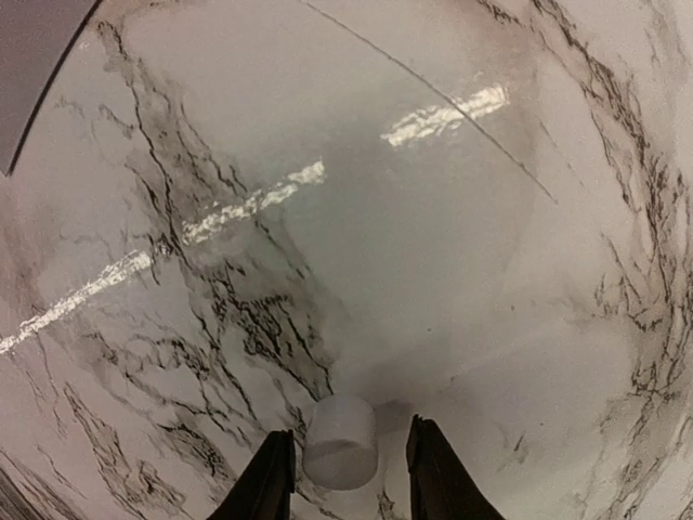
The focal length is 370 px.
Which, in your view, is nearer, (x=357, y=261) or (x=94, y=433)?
(x=357, y=261)

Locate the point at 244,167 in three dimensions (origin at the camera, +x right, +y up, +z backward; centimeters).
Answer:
(-2.3, 2.3, -9.0)

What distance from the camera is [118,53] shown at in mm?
83

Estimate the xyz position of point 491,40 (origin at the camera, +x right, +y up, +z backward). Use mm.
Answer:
(39, 55, -79)

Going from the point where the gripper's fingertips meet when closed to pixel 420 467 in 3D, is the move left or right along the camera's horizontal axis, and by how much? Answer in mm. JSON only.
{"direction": "right", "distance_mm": 19}

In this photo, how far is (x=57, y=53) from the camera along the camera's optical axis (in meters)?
0.08

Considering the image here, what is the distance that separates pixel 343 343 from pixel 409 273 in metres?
0.03

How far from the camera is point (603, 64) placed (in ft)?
0.25

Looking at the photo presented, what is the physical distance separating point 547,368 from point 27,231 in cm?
17.5

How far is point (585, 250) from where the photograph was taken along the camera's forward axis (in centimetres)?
8.9

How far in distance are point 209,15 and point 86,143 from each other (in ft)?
0.17

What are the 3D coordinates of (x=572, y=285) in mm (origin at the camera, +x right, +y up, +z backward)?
(67, -8, -92)

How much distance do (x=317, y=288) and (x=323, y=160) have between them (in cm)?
3.2

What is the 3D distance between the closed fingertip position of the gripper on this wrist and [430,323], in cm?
4.2

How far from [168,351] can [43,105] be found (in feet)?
0.29

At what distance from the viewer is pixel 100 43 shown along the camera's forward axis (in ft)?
0.27

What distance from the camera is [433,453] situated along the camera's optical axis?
0.07 metres

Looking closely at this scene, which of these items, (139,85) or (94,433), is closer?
(139,85)

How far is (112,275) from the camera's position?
0.323ft

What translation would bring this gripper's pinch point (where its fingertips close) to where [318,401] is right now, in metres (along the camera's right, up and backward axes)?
(-0.007, 0.010, -0.010)

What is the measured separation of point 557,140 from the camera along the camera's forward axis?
0.08m

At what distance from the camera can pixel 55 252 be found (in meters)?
0.10

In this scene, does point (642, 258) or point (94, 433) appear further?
point (94, 433)

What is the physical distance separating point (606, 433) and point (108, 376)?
180 mm

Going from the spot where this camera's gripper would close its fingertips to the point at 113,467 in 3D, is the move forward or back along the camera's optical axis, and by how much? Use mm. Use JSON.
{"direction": "forward", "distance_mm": 25}
